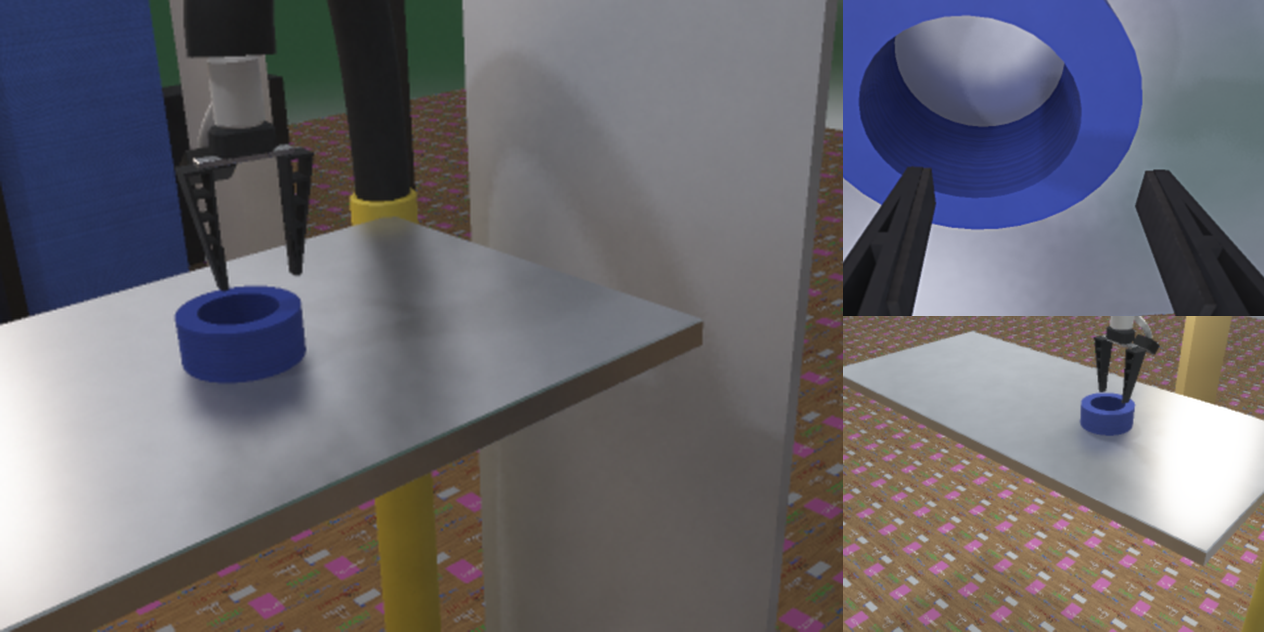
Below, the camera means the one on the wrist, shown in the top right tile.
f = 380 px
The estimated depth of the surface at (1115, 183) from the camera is 8.8 inches.
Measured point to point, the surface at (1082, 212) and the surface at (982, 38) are 5.0 inches apart.
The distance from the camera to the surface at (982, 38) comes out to 6.1 inches.
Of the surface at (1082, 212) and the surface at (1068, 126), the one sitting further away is the surface at (1082, 212).
